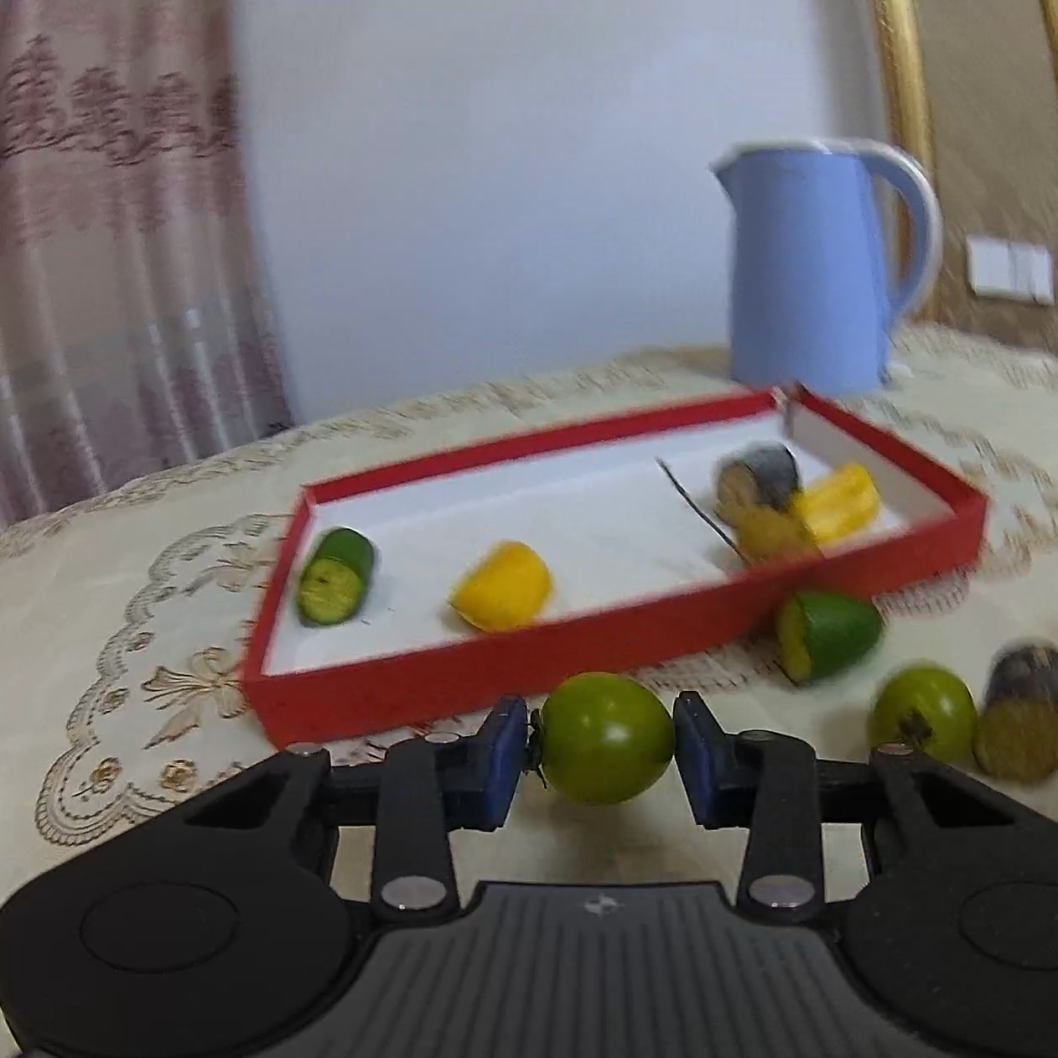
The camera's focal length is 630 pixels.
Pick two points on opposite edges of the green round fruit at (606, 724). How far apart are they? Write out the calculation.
Real span ≈ 3.0 cm
Opposite edges: (606, 673), (606, 803)
Span in pixels = 803 − 673 = 130 px
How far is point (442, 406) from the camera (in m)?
0.57
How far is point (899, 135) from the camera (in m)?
0.74
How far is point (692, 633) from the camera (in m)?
0.22
